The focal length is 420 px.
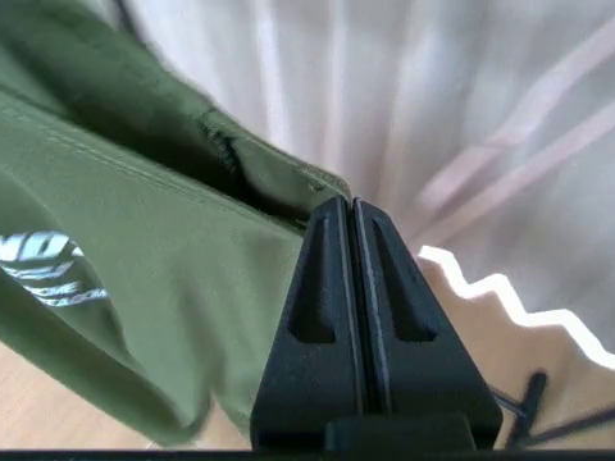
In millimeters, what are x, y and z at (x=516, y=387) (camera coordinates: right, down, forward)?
(485, 363, 945)

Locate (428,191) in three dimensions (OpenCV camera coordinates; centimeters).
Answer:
(27.4, -8.8, 93.3)

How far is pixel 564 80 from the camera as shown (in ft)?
1.931

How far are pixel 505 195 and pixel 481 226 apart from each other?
12.8 centimetres

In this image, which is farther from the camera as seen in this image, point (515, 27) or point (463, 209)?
point (463, 209)

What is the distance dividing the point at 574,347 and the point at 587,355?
0.104 feet

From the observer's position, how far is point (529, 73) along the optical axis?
0.605 metres

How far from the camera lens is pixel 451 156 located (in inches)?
32.14

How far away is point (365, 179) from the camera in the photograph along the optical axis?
1011mm

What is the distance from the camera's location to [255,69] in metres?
0.868

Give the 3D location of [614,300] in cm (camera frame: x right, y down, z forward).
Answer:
(70.9, 16.1, 93.4)

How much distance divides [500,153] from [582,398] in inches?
23.99

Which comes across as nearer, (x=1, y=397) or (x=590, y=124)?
(x=590, y=124)

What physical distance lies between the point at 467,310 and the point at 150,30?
99.8 cm

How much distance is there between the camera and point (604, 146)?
0.644 m

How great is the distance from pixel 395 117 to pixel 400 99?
0.048 meters

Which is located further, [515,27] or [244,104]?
[244,104]

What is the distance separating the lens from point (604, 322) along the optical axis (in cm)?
101.7

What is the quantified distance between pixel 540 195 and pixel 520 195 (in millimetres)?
35

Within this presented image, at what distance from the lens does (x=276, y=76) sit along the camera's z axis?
853 mm

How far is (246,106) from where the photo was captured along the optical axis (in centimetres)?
99.3
